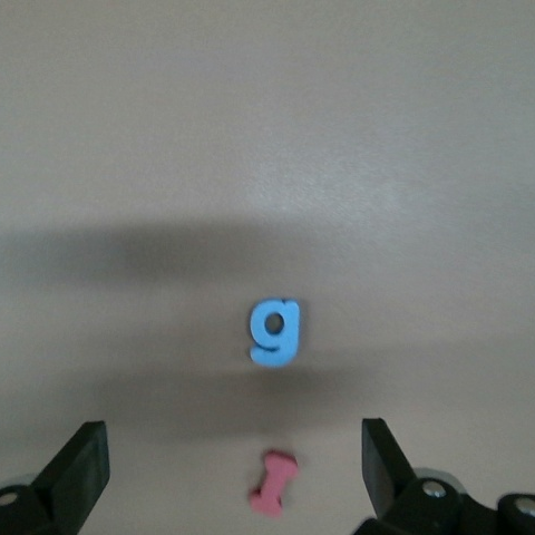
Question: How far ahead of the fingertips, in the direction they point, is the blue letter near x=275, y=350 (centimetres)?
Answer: 5.6 cm

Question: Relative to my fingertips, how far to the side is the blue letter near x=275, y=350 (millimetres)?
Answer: right by 17 mm

